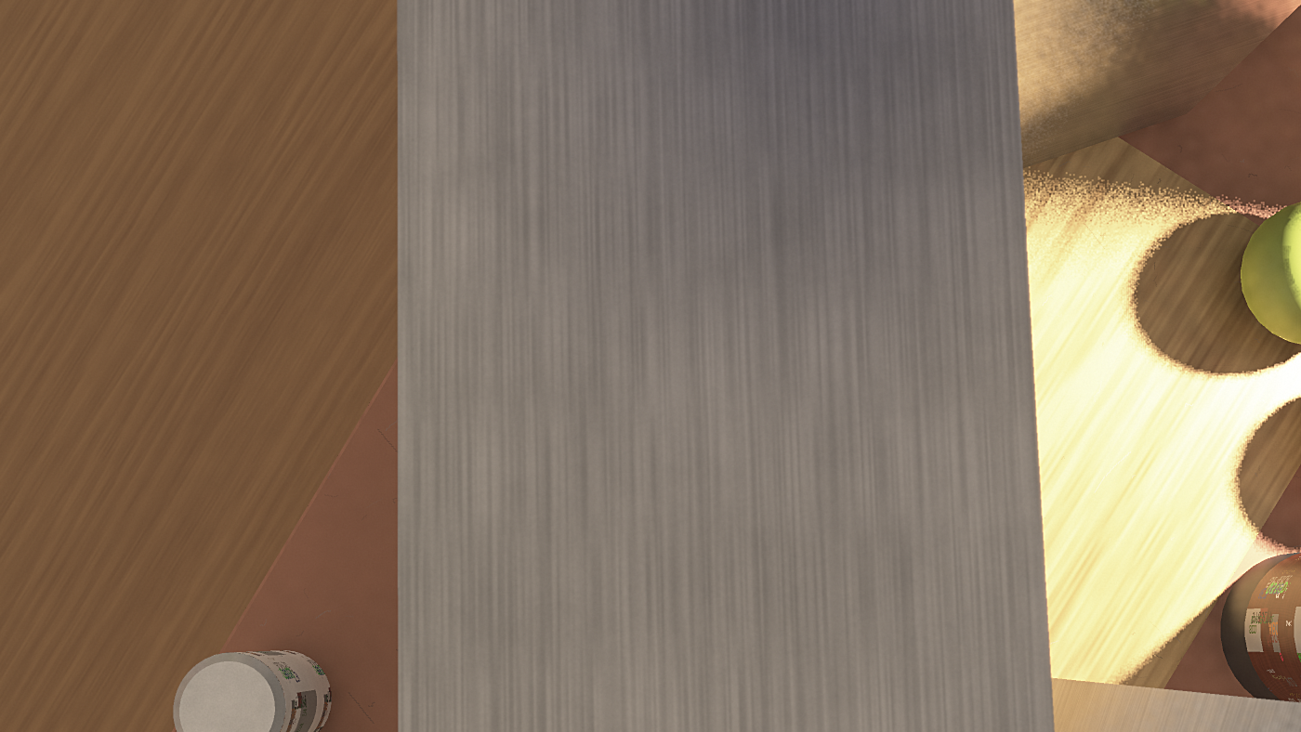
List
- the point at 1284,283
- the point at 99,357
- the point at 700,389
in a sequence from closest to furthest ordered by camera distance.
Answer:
the point at 700,389 → the point at 1284,283 → the point at 99,357

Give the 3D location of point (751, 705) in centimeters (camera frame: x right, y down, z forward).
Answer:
(2.5, 8.5, 44.1)

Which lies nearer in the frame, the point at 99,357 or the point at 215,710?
the point at 215,710

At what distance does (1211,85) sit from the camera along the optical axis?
37.66 inches

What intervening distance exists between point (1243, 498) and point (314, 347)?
92.1 centimetres

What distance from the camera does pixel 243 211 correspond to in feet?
5.43

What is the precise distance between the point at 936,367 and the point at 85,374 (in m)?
1.32

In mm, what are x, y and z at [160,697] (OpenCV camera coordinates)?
(-441, 298, 1587)

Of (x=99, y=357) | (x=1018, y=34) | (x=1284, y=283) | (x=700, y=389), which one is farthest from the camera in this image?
(x=99, y=357)

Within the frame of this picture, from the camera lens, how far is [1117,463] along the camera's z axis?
98.4cm

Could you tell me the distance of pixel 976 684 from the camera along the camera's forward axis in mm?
442

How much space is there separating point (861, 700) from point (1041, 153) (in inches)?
23.62

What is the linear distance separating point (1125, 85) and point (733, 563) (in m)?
0.52

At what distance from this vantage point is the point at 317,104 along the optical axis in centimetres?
167.1

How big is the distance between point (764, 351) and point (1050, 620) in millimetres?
569

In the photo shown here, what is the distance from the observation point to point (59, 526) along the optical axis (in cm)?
161.0

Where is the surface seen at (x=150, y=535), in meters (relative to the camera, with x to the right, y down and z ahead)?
(-0.456, 0.155, 1.609)

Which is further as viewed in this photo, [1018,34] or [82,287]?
[82,287]

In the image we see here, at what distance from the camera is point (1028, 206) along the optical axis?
3.302 ft

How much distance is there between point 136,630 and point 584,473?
124.9 centimetres

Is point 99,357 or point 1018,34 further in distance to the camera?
point 99,357

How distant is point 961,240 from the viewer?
459 millimetres

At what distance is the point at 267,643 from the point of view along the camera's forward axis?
3.174 feet
